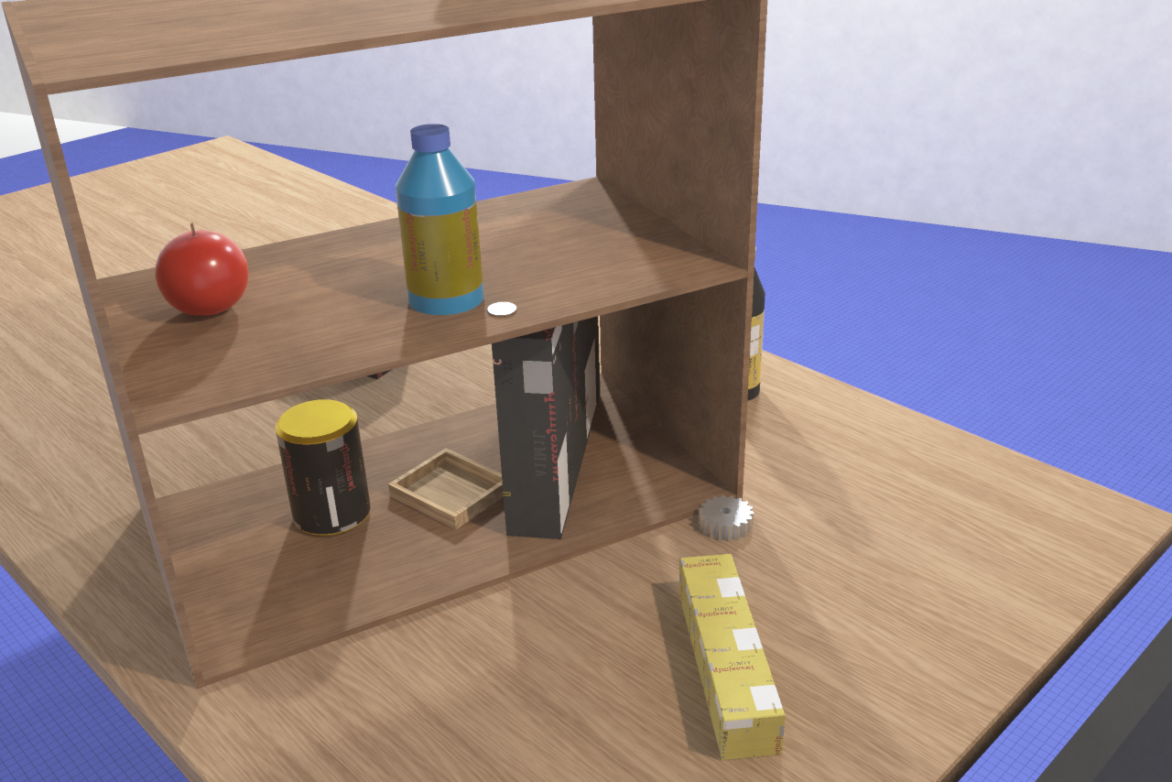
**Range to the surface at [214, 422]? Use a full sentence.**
The depth of the surface at [214, 422] is 1270 mm.

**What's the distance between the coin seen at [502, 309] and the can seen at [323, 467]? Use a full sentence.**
The estimated distance from the can seen at [323, 467] to the coin seen at [502, 309] is 238 mm.

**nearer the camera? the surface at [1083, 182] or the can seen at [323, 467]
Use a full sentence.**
Weighing the surface at [1083, 182] against the can seen at [323, 467] for camera distance, the nearer is the can seen at [323, 467].

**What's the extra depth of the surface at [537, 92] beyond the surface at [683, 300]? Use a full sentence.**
The additional distance from the camera to the surface at [537, 92], beyond the surface at [683, 300], is 3212 mm.

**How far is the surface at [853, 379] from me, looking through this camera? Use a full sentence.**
The range from the camera to the surface at [853, 379] is 3049 mm.

